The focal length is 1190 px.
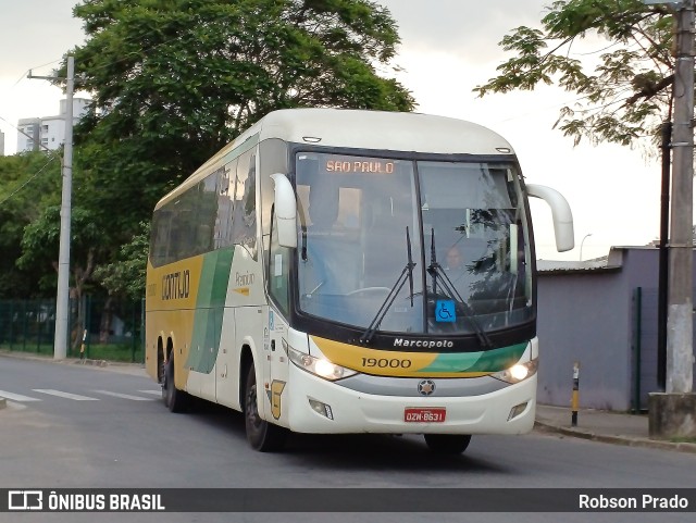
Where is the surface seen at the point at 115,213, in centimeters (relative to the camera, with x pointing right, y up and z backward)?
(-759, 157, -3884)

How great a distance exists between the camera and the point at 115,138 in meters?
38.2

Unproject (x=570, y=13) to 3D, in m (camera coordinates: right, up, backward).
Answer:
(3.22, 3.59, -17.20)

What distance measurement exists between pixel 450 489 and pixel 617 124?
1061 cm

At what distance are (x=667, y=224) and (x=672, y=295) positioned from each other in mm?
2744

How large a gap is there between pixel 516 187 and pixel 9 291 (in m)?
50.5

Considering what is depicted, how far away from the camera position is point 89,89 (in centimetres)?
4009

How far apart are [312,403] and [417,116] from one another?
3.63 meters

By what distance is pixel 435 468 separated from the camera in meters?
12.7

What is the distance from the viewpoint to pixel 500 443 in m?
15.8

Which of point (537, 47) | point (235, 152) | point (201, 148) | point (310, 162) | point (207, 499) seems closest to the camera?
point (207, 499)

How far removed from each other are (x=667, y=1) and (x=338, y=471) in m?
8.07

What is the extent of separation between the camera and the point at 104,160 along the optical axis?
38.1 meters

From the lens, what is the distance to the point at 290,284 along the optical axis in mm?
11977

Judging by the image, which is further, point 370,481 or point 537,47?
point 537,47

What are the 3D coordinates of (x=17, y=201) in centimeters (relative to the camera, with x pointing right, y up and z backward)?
(-1543, 280, -5553)

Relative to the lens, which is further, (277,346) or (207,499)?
(277,346)

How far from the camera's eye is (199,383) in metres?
17.2

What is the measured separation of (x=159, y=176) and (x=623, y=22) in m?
22.5

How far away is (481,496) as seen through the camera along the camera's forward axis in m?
10.5

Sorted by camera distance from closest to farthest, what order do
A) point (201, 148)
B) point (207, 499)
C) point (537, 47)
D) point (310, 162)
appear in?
point (207, 499), point (310, 162), point (537, 47), point (201, 148)

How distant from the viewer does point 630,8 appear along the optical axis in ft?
56.1

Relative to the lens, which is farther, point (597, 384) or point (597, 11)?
point (597, 384)
